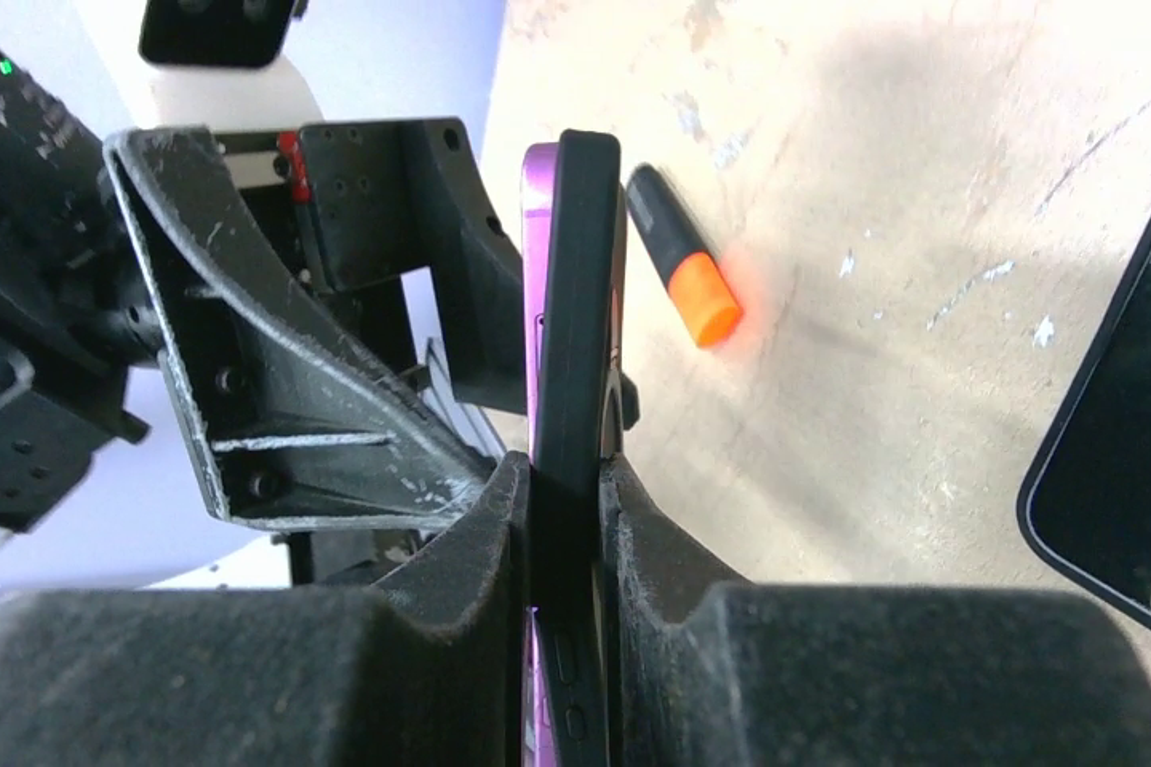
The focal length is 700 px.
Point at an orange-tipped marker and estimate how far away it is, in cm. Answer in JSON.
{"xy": [681, 256], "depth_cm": 30.1}
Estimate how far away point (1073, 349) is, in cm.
17.6
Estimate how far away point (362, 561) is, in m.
0.397
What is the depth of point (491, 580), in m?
0.080
